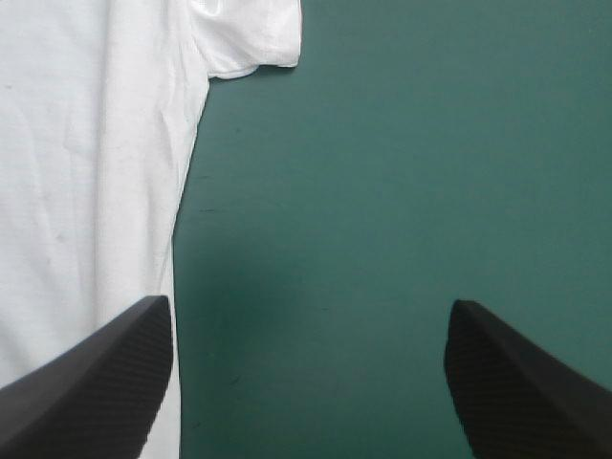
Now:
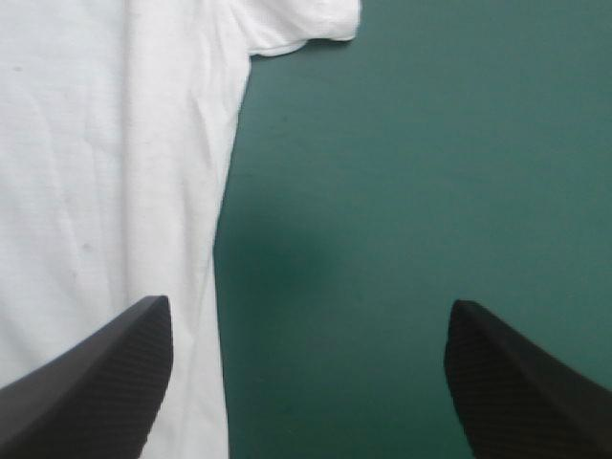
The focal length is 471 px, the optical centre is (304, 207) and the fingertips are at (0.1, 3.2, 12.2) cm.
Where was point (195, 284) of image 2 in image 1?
[155, 267]
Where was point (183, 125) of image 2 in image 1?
[149, 133]
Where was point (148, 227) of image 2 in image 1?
[116, 218]
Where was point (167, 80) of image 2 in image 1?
[138, 96]
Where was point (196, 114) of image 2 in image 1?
[161, 124]
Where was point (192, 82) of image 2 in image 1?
[159, 98]
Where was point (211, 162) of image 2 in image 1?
[173, 163]
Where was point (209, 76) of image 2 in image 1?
[174, 92]
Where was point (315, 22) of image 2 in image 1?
[263, 51]
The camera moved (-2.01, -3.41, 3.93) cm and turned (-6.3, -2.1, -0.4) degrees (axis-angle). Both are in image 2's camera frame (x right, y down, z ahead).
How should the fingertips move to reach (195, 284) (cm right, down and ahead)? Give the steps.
Match in image 1: (155, 267)
Lens distortion: small
Without the rotation = (155, 267) rotated by (6.3, 2.1, 0.4) degrees = (175, 214)
Disparity in y = 214 - 284 = -70 px
Pixels from centre = 214 - 207 = 7 px
Depth = (focal length * move down - pixels from centre * move ahead) / disparity = (471 * (-3.41) - 7 * 3.93) / (-70) = (-1606.11 - 27.51) / (-70) = -1633.62 / (-70) = 23.3 cm
Right of the camera = (x - centre x) * depth / focal length = (195 - 304) * 23.3 / 471 = -5.4 cm
Down from the camera = (y - centre y) * depth / focal length = (284 - 207) * 23.3 / 471 = 3.8 cm
Offset = (right, down, depth) - fingertips = (-5.4, 3.8, 23.3) - (0.1, 3.2, 12.2) = (-5.5, 0.6, 11.1) cm
Between the fingers? no
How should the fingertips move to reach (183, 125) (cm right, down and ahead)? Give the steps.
Match in image 1: (149, 133)
Lens distortion: small
Without the rotation = (149, 133) rotated by (6.3, 2.1, 0.4) degrees = (165, 79)
Disparity in y = 79 - 125 = -46 px
Pixels from centre = 79 - 207 = -128 px
Depth = (focal length * move down - pixels from centre * move ahead) / disparity = (471 * (-3.41) - (-128) * 3.93) / (-46) = (-1606.11 - (-503.04)) / (-46) = -1103.07 / (-46) = 24.0 cm
Right of the camera = (x - centre x) * depth / focal length = (183 - 304) * 24.0 / 471 = -6.2 cm
Down from the camera = (y - centre y) * depth / focal length = (125 - 207) * 24.0 / 471 = -4.2 cm
Offset = (right, down, depth) - fingertips = (-6.2, -4.2, 24.0) - (0.1, 3.2, 12.2) = (-6.3, -7.4, 11.8) cm
Between the fingers? no
